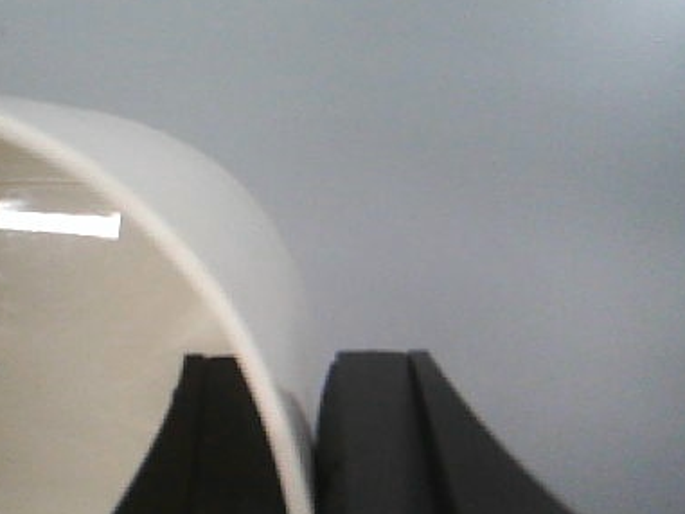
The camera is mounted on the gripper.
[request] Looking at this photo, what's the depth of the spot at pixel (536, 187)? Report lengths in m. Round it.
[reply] Approx. 1.2 m.
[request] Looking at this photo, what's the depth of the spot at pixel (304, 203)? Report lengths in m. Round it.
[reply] Approx. 1.2 m.
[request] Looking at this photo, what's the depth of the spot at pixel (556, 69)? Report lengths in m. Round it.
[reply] Approx. 1.3 m.
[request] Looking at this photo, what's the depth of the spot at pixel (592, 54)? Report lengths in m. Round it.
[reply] Approx. 1.4 m.
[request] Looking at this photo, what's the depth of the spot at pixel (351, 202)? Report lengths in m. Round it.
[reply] Approx. 1.2 m.
